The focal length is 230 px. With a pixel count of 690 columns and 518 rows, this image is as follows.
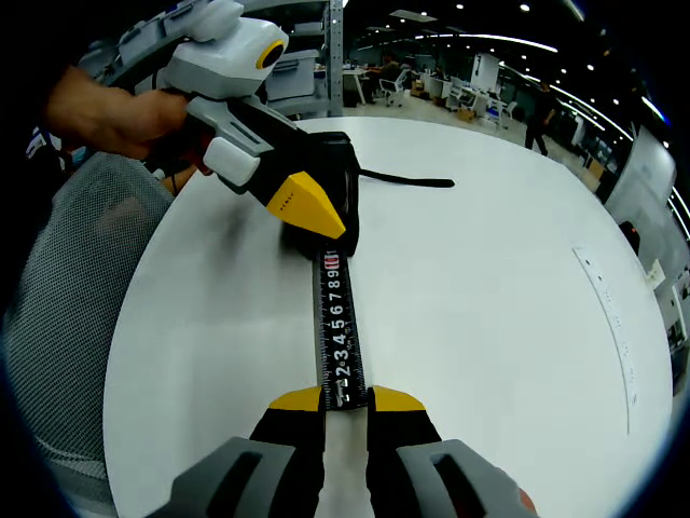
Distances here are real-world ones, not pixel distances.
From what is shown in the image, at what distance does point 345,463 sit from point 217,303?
148 millimetres

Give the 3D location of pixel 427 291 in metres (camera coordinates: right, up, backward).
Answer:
(0.062, -0.013, -0.171)

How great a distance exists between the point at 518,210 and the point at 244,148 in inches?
13.16

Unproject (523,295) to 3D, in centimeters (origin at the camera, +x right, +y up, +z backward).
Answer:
(16.7, -1.9, -17.0)

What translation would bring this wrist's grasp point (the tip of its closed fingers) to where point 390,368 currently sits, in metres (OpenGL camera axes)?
(0.024, 0.002, -0.012)

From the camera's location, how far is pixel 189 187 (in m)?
0.277

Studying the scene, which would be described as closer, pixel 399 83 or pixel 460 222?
pixel 460 222

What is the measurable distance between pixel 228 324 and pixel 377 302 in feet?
0.373

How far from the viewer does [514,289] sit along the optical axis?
17.4 cm

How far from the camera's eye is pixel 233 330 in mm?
149

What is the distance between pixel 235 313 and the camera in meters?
0.157

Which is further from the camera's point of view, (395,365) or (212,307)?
(212,307)

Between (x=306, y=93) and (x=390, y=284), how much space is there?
1139mm

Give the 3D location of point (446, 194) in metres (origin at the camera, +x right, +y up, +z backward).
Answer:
(0.123, 0.100, -0.253)

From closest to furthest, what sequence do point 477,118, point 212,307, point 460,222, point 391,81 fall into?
point 212,307 → point 460,222 → point 391,81 → point 477,118

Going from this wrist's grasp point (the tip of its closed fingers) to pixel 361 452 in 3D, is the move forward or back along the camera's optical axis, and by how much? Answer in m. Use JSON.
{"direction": "back", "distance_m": 0.021}

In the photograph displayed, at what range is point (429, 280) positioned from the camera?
178 mm

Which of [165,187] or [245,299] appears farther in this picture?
[165,187]

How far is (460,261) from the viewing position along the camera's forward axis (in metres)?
0.191

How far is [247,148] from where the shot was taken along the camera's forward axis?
108 millimetres

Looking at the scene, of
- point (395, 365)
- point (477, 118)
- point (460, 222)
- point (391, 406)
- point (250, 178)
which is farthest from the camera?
point (477, 118)

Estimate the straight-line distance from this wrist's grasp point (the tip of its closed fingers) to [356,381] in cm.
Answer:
1.6

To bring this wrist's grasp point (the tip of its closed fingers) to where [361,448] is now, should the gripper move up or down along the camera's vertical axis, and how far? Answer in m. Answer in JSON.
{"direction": "down", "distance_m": 0.040}

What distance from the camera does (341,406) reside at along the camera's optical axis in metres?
0.103

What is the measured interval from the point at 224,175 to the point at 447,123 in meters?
3.675

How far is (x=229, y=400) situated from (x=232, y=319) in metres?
0.061

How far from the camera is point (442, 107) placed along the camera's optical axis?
3330 millimetres
